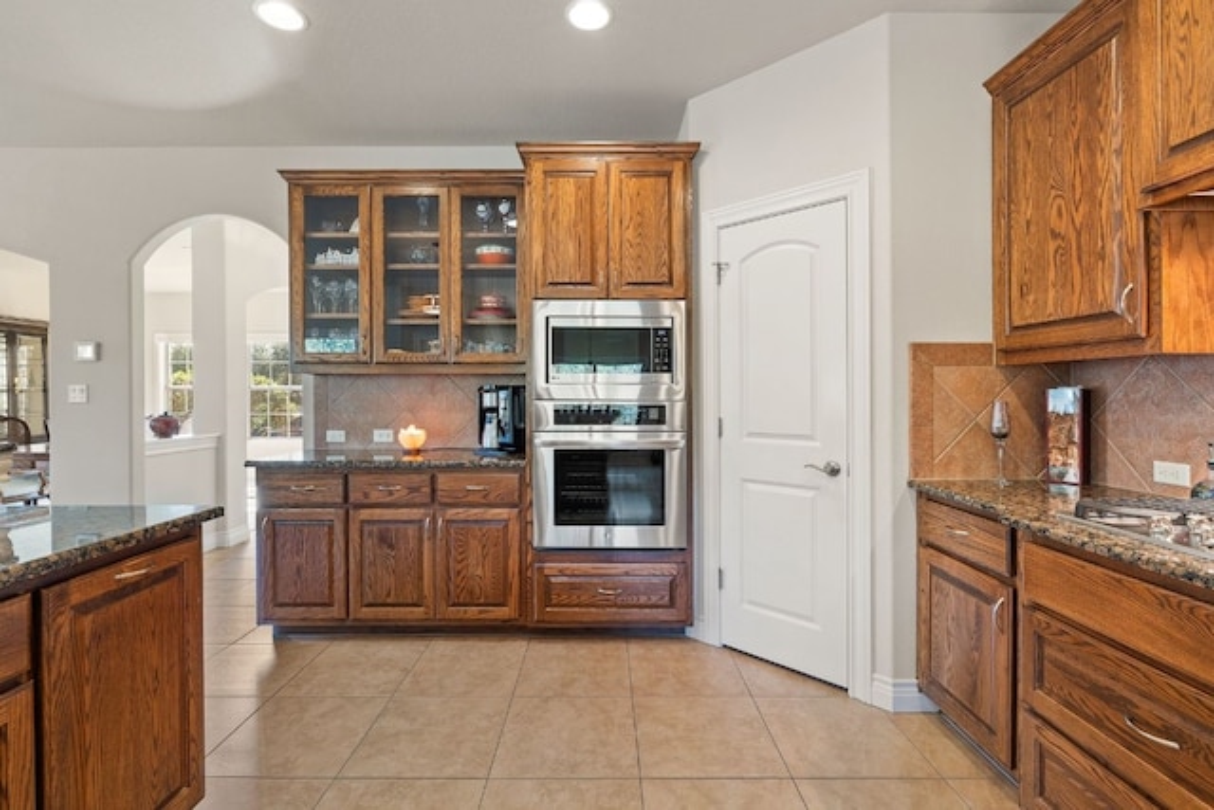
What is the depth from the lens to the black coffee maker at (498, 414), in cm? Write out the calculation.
Edges: (501, 384), (501, 452)
Physical size across the view: about 36.5 cm
Size in pixels = 452 - 384 = 68 px
Focal length: about 630 px
Distance = focal length * physical size / size in pixels = 630 * 36.5 / 68 = 338.2 cm
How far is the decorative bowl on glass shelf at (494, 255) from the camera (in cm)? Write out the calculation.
Edges: (475, 254), (513, 254)
Physical size across the view: about 21.2 cm
Size in pixels = 513 - 475 = 38 px
Distance = focal length * physical size / size in pixels = 630 * 21.2 / 38 = 351.5 cm
